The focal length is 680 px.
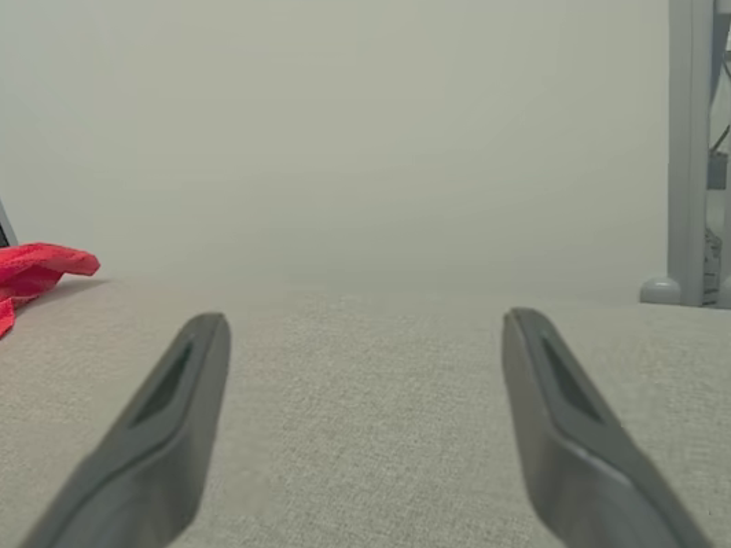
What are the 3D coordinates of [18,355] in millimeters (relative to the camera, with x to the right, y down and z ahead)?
(-248, 58, 478)

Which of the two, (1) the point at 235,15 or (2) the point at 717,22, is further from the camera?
(1) the point at 235,15

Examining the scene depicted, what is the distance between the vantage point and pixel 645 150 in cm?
64.1

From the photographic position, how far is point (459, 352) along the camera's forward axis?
38.0 centimetres

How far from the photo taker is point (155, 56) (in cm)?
82.4

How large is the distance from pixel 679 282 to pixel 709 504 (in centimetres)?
48.1

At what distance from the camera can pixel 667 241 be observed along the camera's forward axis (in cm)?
67.1

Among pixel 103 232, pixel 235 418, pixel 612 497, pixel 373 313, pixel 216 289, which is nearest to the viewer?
pixel 612 497

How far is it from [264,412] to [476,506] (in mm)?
128

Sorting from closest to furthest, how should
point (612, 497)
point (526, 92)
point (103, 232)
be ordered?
point (612, 497), point (526, 92), point (103, 232)

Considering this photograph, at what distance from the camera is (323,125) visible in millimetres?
771

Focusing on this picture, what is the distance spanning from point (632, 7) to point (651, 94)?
0.079m

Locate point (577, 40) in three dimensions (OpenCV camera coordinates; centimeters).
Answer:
(19.4, -21.5, 62.2)

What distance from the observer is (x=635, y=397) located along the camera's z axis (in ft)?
1.035

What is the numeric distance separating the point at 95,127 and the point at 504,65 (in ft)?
1.856

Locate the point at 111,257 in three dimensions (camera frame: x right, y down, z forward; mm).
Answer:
(-385, -26, 1018)

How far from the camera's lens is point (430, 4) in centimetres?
66.2

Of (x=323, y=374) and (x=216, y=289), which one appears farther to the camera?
(x=216, y=289)

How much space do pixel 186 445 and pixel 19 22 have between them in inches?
38.85

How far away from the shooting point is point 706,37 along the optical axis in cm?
58.5

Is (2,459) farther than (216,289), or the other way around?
(216,289)

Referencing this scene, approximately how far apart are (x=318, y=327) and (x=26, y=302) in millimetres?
304

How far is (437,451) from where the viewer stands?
30.2 cm
